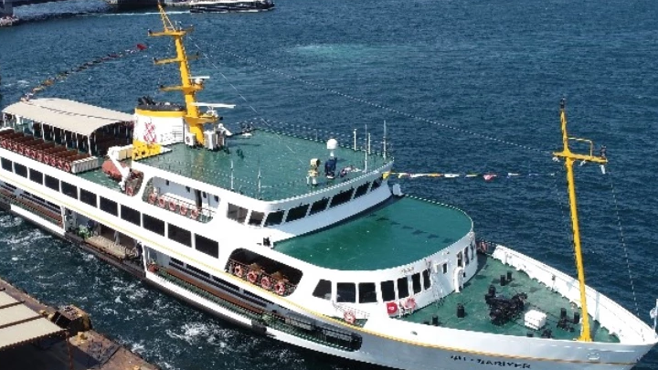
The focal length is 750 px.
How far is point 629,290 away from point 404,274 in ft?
45.3

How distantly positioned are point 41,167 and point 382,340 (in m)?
21.9

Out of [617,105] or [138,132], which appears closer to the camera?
[138,132]

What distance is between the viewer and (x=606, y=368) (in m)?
24.2

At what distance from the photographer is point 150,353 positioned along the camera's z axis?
2906 cm

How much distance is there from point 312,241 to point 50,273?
14786 millimetres

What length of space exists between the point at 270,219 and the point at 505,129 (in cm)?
3661

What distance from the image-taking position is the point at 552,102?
69653mm

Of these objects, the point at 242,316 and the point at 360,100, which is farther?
the point at 360,100

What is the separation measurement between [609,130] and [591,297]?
36.6 metres

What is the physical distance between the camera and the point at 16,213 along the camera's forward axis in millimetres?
41271

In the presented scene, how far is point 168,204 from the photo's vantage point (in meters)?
31.8

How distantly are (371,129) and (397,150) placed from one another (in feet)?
21.7

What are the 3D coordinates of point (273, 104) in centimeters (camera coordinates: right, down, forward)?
(-519, -751, 6979)

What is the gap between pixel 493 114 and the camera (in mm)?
65840

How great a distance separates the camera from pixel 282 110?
67.4 metres

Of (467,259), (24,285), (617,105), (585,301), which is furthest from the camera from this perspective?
(617,105)

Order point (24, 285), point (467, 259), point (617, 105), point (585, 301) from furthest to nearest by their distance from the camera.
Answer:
point (617, 105), point (24, 285), point (467, 259), point (585, 301)

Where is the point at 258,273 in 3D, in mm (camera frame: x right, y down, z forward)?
(-2714, 3375, 28578)

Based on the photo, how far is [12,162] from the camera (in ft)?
135

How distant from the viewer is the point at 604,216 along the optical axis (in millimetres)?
43400

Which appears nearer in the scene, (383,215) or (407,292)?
(407,292)

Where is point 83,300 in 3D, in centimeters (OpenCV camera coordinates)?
(-1107, 520, 3323)
